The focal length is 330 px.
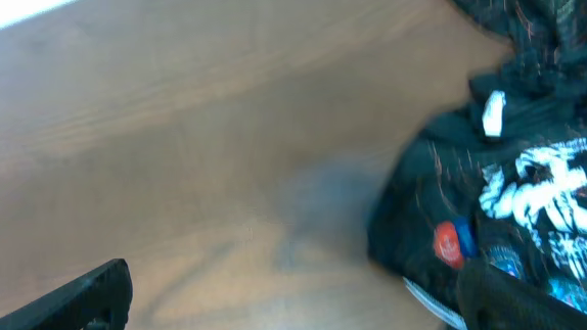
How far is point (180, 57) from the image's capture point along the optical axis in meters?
0.451

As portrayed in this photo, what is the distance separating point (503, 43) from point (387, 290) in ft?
0.960

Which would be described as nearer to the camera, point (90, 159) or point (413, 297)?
point (413, 297)

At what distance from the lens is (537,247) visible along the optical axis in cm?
24.8

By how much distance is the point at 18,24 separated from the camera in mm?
571

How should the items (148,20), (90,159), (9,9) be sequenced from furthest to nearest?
(9,9) → (148,20) → (90,159)

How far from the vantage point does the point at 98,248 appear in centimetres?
34.4

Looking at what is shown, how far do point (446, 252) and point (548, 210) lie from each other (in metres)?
0.082

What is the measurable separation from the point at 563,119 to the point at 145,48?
0.500 metres

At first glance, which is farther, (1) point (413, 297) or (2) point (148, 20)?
(2) point (148, 20)

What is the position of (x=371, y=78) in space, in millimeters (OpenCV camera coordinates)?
(88, -98, 373)

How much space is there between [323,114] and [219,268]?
190 millimetres

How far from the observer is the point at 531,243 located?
0.813ft

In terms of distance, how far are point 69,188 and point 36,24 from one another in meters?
0.366

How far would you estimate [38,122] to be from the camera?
450mm

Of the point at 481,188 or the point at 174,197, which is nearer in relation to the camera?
the point at 481,188

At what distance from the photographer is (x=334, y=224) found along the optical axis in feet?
1.009

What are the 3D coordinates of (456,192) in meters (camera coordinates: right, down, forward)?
(0.144, 0.024, 0.293)

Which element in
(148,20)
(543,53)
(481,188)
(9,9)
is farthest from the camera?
(9,9)

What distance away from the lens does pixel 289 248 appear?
30.5cm

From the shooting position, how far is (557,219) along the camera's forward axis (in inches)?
10.07

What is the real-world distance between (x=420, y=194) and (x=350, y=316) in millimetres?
121

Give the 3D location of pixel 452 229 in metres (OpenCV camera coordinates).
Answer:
(0.134, 0.054, 0.280)
